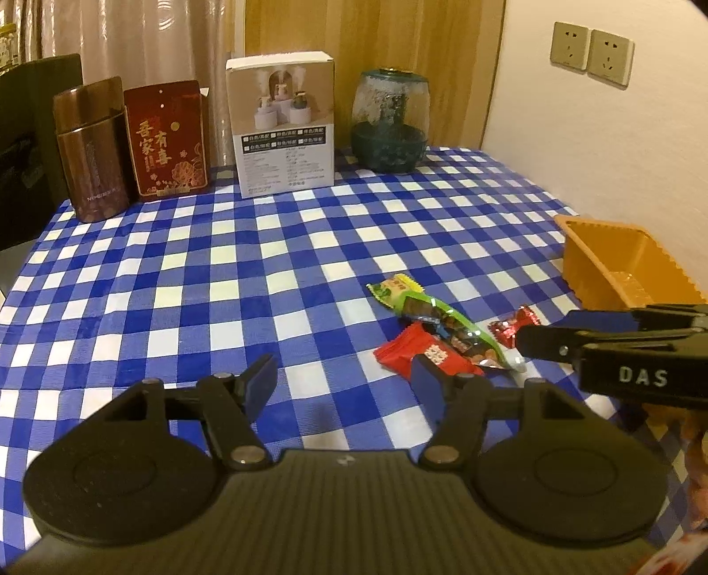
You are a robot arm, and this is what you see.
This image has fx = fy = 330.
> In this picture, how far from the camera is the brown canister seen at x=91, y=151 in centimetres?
31.6 centimeters.
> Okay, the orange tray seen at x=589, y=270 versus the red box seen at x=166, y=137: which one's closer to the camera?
It looks like the orange tray is nearer.
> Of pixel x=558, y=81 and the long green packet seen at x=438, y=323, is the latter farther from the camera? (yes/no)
No.
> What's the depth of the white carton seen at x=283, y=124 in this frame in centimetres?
About 38.2 centimeters from the camera.
